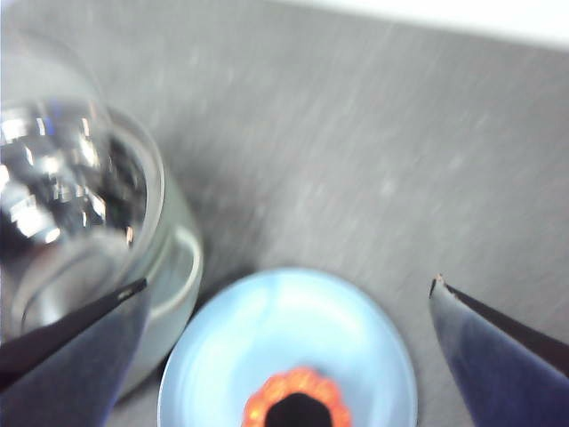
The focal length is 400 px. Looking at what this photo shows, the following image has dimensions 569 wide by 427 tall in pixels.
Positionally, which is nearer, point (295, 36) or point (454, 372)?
point (454, 372)

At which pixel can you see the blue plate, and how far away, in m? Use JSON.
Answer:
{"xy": [284, 328], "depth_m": 0.364}

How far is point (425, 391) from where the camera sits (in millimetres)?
330

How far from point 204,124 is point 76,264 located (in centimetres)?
23.3

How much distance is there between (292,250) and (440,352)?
0.17m

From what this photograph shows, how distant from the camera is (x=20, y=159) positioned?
36.4cm

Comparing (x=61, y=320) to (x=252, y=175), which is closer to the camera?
(x=61, y=320)

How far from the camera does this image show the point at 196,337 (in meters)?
0.35

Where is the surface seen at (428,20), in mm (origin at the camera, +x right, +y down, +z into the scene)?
(216, -303, 635)

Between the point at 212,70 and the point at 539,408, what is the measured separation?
23.45 inches

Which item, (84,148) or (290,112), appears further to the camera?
(290,112)

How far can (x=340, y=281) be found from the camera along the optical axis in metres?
0.39

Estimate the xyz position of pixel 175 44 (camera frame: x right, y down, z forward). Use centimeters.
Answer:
(-18.4, -26.5, 63.8)

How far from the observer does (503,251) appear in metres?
0.40

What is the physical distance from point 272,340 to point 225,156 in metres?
0.24

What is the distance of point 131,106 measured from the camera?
1.834 feet

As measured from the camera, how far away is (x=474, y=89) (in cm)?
53.7

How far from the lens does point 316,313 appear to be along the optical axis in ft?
1.20
